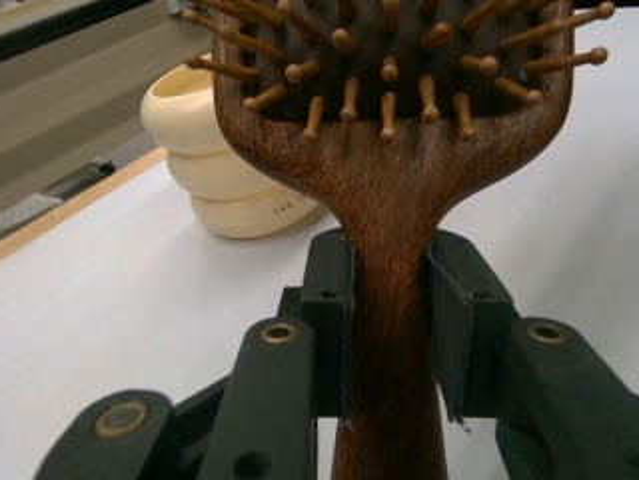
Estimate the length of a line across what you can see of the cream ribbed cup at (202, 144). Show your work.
True size ≈ 11.4 cm
Edges: (151, 84), (277, 232)
Size in pixels = √((277 - 151)² + (232 - 84)²) = 194 px
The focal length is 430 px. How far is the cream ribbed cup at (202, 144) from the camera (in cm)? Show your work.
Distance = focal length × true size / size in pixels = 430 × 11.4 / 194 = 25.3 cm
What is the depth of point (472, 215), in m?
0.254
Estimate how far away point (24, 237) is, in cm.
41.0
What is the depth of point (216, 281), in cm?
26.7
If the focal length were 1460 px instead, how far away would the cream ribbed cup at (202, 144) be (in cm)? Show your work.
Distance = focal length × true size / size in pixels = 1460 × 11.4 / 194 = 85.8 cm
